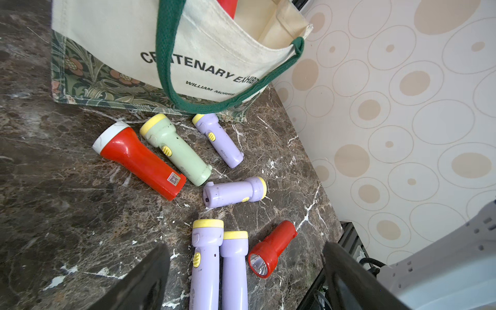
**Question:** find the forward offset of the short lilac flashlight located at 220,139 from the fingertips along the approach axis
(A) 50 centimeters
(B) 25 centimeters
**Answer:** B

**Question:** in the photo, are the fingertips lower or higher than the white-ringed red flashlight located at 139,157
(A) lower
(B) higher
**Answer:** A

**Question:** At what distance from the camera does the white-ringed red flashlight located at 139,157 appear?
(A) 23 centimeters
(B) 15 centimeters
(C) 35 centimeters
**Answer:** A

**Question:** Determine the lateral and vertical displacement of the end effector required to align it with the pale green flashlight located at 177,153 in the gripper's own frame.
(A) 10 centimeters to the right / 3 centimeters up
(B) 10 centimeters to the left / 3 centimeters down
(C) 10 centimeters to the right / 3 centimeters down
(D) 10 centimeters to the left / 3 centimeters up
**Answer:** B

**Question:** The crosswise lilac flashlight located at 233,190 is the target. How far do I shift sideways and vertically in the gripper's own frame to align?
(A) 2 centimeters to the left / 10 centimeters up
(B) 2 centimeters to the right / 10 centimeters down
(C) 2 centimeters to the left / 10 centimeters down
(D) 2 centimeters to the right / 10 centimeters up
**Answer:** C

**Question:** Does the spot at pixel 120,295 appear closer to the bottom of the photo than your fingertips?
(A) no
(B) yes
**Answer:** B

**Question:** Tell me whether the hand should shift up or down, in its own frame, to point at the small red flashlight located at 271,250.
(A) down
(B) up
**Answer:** A

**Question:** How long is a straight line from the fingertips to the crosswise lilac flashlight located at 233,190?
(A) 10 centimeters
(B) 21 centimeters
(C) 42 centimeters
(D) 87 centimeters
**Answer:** B

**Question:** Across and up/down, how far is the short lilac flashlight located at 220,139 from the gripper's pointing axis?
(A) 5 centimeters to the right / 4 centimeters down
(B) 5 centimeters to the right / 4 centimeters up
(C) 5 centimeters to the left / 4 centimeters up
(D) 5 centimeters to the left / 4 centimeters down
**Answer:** D

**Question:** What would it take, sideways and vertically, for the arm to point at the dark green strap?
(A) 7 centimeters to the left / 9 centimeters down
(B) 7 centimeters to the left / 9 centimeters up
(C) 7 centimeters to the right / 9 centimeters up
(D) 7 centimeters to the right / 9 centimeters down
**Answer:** B

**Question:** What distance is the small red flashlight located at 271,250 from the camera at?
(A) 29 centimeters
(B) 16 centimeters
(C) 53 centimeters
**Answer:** A

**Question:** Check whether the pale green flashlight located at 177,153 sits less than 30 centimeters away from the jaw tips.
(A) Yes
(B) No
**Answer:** A

